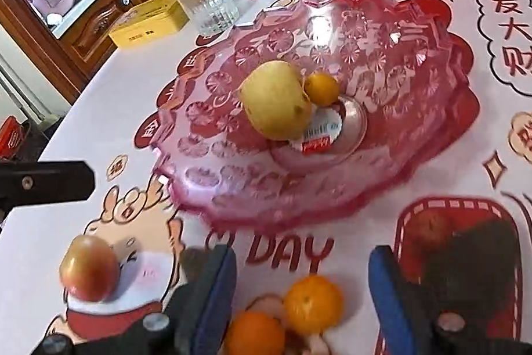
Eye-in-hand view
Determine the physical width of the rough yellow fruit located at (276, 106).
Edge to edge, the rough yellow fruit located at (276, 106) spans 5.4 centimetres.
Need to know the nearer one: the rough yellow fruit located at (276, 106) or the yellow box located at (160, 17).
Out of the rough yellow fruit located at (276, 106) and the yellow box located at (160, 17), closest to the camera is the rough yellow fruit.
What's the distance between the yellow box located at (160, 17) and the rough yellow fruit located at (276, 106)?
Between the yellow box located at (160, 17) and the rough yellow fruit located at (276, 106), the distance is 43.5 centimetres.
